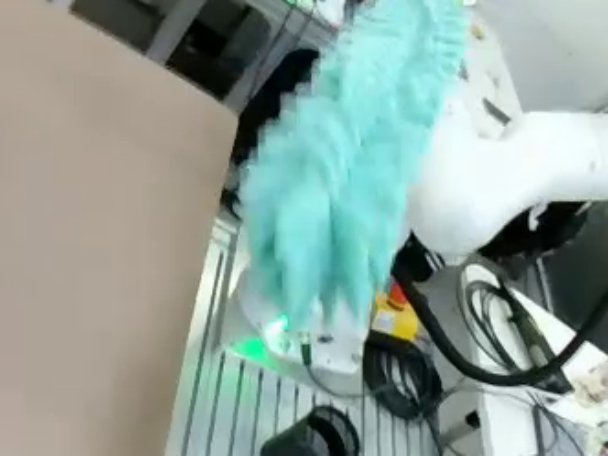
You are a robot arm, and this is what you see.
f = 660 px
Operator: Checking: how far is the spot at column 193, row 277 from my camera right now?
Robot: 78.9 centimetres
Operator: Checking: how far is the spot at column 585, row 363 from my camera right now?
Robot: 120.9 centimetres
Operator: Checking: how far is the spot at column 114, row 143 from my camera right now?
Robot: 86.2 centimetres
